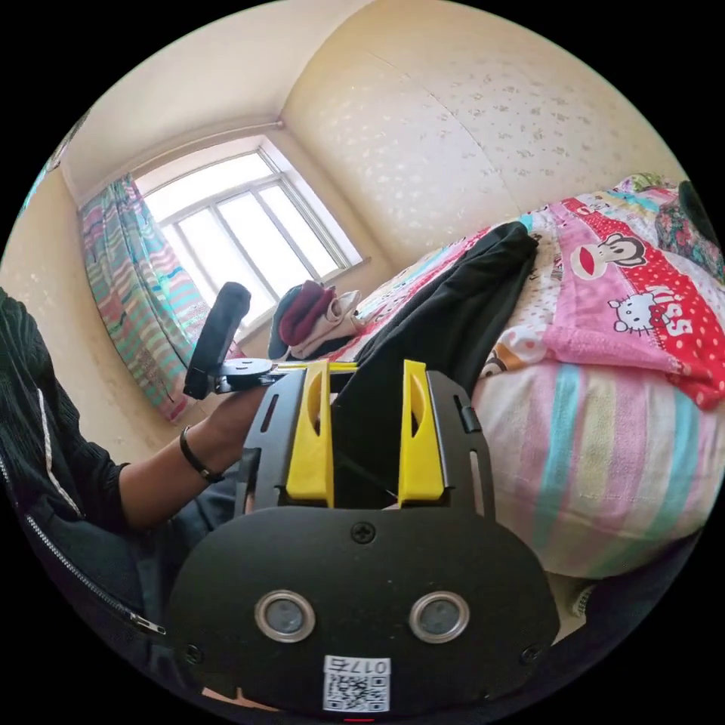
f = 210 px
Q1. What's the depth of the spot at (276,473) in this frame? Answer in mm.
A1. around 62 mm

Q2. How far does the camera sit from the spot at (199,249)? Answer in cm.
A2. around 133.2 cm

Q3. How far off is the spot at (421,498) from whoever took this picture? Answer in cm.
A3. around 5.8 cm

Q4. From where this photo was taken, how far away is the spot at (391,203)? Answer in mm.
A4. around 1662 mm

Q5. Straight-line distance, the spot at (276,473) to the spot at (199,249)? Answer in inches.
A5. around 85.2 in

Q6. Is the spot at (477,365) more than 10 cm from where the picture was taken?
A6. yes

